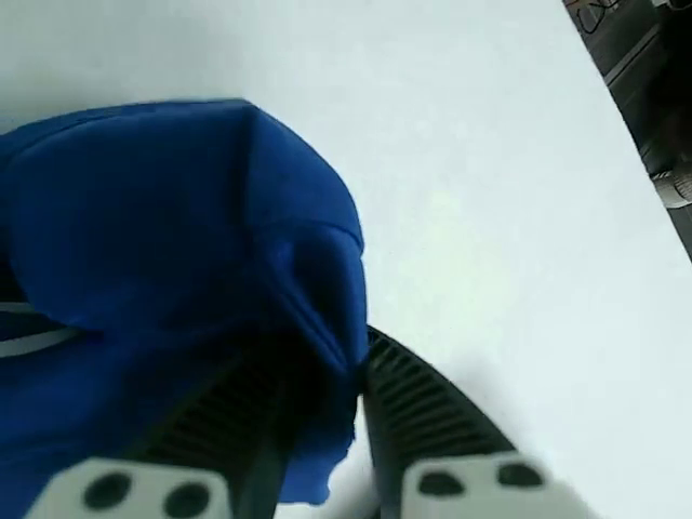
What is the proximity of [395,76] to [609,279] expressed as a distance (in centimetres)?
18.5

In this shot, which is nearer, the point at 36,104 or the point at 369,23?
the point at 36,104

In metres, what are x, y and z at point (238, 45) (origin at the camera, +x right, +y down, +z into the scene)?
(-0.051, -0.092, 0.210)

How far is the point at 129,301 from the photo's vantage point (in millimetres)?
154

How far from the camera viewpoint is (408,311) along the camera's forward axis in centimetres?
24.9

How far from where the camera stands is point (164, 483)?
0.243ft

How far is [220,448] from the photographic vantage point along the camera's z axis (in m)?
0.088

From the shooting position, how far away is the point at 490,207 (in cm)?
26.7

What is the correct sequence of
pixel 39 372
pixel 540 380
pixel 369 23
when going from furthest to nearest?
pixel 540 380 > pixel 369 23 > pixel 39 372

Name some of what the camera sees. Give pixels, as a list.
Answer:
- blue shirt [185,216]

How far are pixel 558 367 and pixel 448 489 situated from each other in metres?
0.241

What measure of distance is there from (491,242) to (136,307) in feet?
0.607

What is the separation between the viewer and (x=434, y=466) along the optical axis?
0.081 meters

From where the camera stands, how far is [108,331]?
0.511 feet

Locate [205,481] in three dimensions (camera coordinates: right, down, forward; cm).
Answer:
(-2.3, 3.4, 7.5)

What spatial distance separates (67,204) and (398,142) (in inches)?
5.90

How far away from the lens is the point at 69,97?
0.185m

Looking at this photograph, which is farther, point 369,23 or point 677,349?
point 677,349
